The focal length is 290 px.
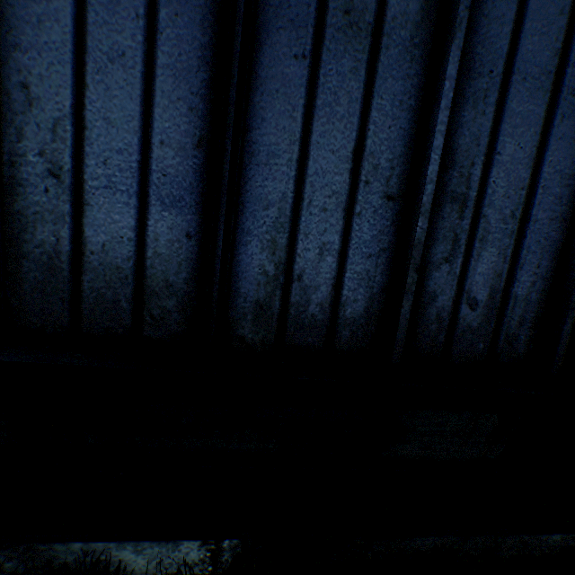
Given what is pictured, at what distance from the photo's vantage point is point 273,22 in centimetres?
185

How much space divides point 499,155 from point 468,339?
1.45m

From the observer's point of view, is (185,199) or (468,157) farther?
(468,157)

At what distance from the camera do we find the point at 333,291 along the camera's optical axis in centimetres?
219

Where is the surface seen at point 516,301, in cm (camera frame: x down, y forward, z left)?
(12, 240, -191)

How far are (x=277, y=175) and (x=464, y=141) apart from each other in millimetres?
1413

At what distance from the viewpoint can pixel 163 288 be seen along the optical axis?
2037 mm

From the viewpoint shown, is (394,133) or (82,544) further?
(82,544)

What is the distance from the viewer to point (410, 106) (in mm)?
2035

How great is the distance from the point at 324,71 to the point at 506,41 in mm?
1340

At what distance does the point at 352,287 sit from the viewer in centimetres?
221

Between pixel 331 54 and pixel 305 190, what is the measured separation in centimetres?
89

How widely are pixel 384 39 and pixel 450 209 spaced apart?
1.25 meters

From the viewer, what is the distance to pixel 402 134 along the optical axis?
6.76 ft

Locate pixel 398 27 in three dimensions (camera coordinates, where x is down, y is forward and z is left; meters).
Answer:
(-1.76, 1.94, -0.75)

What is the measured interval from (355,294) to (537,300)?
5.25 feet

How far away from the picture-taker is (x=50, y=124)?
5.88 feet

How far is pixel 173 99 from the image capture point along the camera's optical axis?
1.85 m

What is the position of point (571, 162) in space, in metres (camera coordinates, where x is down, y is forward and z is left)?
(-0.98, 2.25, -2.23)

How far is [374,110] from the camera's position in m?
2.01

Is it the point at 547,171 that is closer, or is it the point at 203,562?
the point at 547,171
